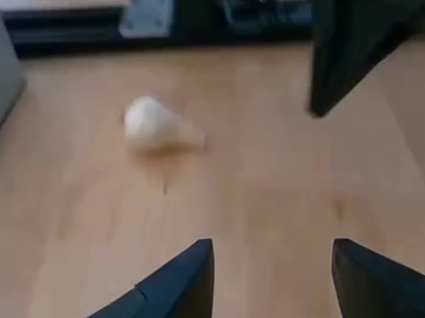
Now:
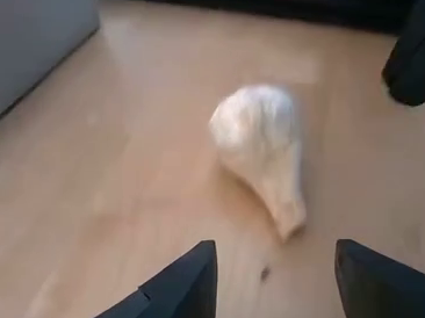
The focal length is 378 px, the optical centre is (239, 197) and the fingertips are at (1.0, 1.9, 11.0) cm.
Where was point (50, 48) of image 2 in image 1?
[0, 104]
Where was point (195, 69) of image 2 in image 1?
[101, 96]
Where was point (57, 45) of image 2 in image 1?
[4, 102]
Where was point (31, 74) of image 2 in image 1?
out of view
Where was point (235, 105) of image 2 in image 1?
[135, 112]
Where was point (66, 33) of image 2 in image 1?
[7, 93]
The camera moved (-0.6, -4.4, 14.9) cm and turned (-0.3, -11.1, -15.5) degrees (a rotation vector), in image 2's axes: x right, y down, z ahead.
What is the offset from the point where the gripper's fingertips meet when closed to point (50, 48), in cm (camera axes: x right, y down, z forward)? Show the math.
In image 1: (0, 104)
Lens distortion: small
Corrected for the turn = (0, 104) rotated by (0.3, 11.1, 15.5) degrees = (121, 64)
Shift in x = 121 - 50 = 71 px
Pixels from centre = 121 - 239 = -118 px
Depth = (focal length × move right - pixels from centre × move ahead) / shift = (378 × (-0.6) - (-118) × 14.9) / 71 = (-226.8 - (-1758.2)) / 71 = 1531.4 / 71 = 21.6 cm
Right of the camera ≈ -11.0 cm
Down from the camera ≈ -8.6 cm
From the fingertips = (right, down, depth) - fingertips = (-11.0, -8.6, 21.6) - (1.0, 1.9, 11.0) = (-12.0, -10.5, 10.6) cm
Between the fingers? no
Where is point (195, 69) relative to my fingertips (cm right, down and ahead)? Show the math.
In image 1: (101, 96)
Lens distortion: small, but the shift is too small to rely on once the turn is undone
Depth by eye ≈ 22.8 cm
Right of the camera = (x - centre x) × depth / focal length = (195 - 239) × 22.8 / 378 = -2.7 cm
Down from the camera = (y - centre y) × depth / focal length = (69 - 197) × 22.8 / 378 = -7.7 cm
From the fingertips = (right, down, depth) - fingertips = (-2.7, -7.7, 22.8) - (1.0, 1.9, 11.0) = (-3.7, -9.6, 11.8) cm
Between the fingers? no
